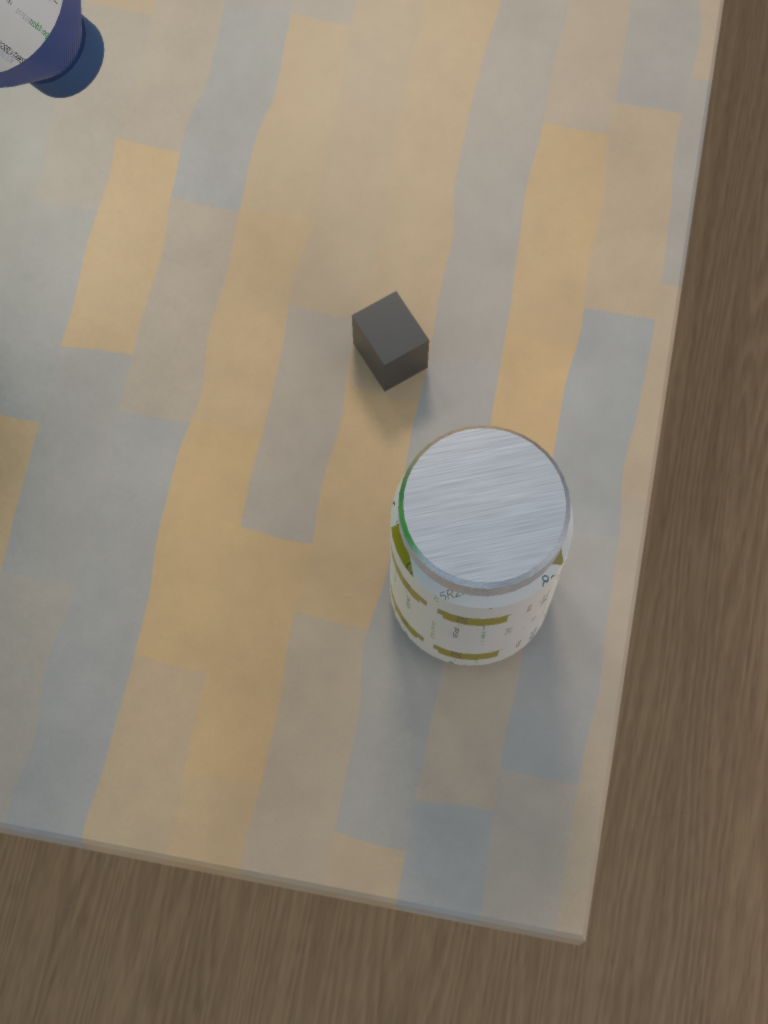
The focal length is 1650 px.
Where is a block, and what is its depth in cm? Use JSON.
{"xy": [390, 341], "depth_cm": 76.8}
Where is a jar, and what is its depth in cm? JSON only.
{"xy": [478, 544], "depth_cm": 64.0}
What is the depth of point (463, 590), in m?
0.643
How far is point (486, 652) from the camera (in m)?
0.724
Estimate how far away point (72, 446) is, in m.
0.786
